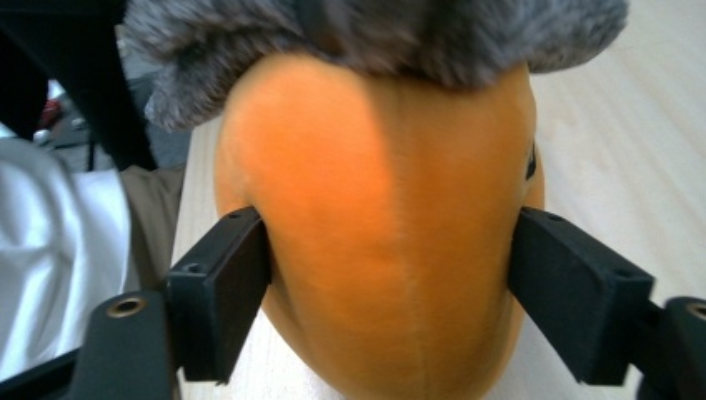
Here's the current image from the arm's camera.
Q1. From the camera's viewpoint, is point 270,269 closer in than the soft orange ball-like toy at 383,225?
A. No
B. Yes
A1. A

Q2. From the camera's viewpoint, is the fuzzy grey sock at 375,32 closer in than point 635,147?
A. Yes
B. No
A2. A

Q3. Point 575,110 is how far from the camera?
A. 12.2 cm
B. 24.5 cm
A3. B

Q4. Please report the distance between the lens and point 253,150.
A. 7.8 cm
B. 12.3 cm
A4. A

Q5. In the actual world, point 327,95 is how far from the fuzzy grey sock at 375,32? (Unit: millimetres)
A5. 15 mm

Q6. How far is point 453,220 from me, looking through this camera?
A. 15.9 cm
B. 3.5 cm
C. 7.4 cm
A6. C

